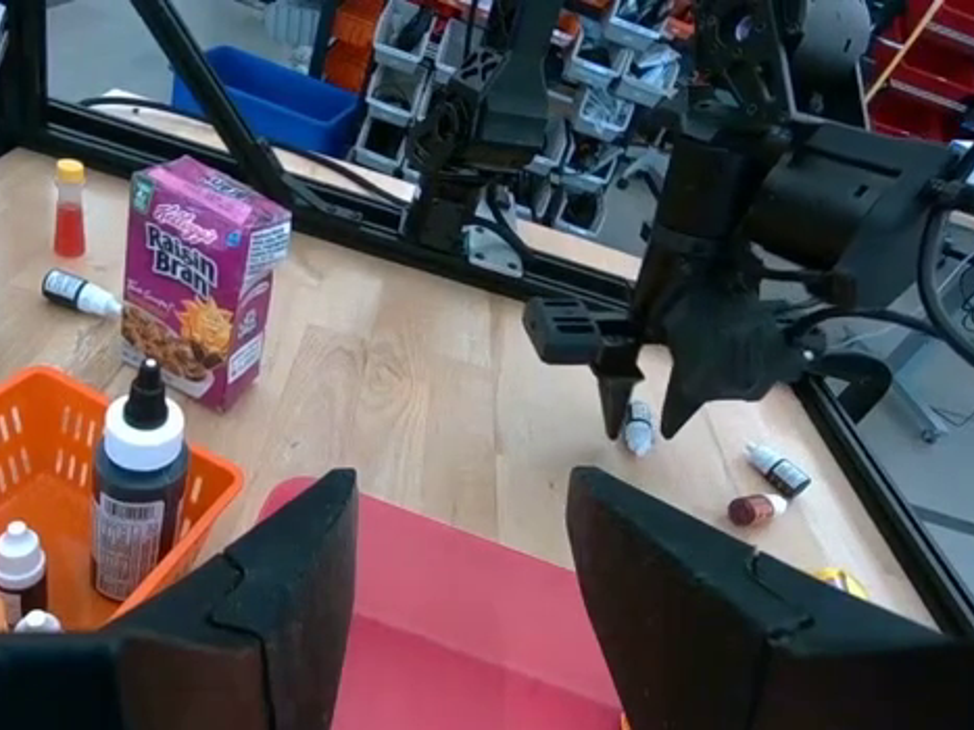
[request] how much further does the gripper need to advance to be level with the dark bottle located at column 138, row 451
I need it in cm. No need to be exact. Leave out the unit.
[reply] 12
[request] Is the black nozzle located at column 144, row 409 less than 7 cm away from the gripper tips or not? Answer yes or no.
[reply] no
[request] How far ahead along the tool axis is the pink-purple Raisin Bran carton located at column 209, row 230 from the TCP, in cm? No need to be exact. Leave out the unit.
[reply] 24
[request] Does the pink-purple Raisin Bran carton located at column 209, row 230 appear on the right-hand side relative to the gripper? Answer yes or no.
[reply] no
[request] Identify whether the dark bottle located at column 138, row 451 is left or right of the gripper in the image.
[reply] left
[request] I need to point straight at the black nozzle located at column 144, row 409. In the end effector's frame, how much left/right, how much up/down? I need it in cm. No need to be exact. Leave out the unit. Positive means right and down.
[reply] -10, 4
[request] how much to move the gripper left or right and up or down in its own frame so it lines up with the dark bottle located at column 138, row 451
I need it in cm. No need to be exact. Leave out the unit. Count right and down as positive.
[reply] -10, 5
